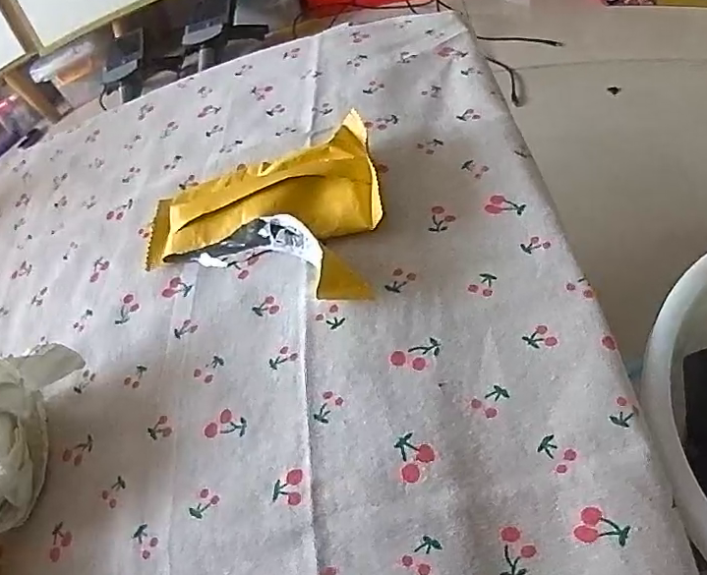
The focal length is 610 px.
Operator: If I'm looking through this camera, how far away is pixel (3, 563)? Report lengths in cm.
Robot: 22.4 centimeters.
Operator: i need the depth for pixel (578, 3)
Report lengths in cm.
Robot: 101.0 centimeters.
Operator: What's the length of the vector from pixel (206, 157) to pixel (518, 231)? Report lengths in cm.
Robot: 19.0 centimeters.
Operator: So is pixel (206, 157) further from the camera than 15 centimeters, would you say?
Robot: Yes.
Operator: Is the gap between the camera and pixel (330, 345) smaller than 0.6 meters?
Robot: Yes.
